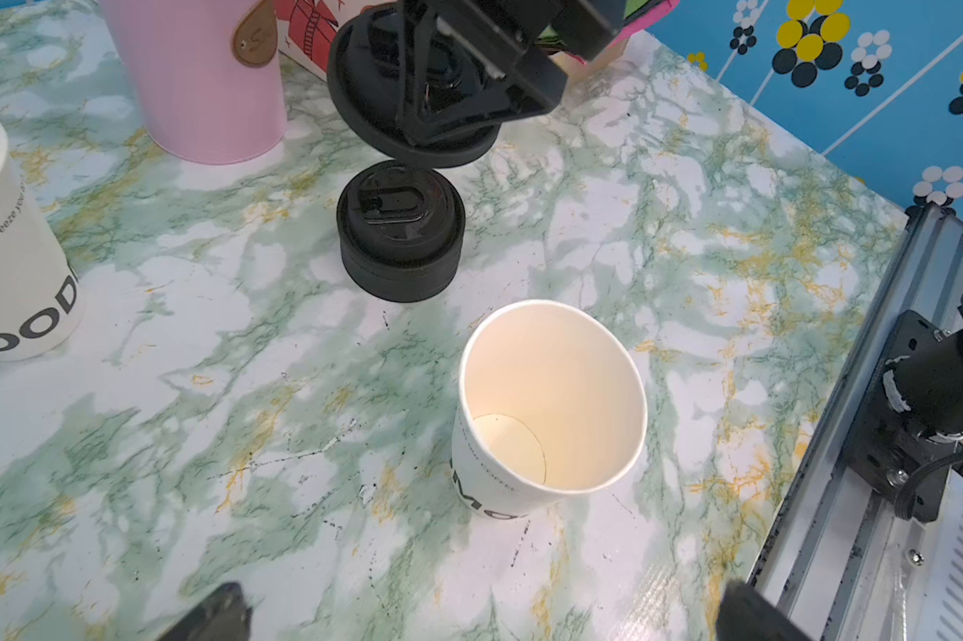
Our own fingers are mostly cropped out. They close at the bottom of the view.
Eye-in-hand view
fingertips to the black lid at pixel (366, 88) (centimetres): 20.6
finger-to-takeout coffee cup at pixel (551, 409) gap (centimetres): 20.3
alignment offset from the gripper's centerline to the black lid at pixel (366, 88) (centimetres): left: 4.9 and up: 8.2
